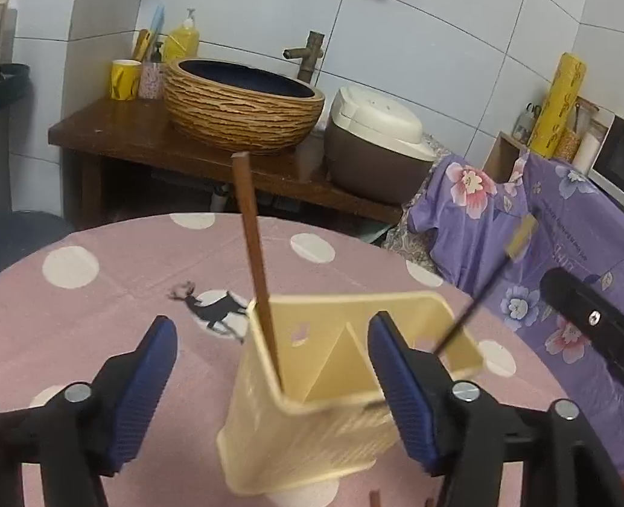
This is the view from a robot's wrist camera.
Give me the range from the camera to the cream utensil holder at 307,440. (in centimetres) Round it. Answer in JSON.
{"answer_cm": 19}
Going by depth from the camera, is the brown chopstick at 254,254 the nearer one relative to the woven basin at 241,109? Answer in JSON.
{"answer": true}
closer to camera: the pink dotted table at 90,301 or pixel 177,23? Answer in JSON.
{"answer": "pink dotted table at 90,301"}
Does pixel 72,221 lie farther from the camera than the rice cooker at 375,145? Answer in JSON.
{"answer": true}
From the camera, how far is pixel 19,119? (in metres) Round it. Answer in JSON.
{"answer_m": 0.63}
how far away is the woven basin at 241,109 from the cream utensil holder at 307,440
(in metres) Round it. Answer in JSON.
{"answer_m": 0.63}
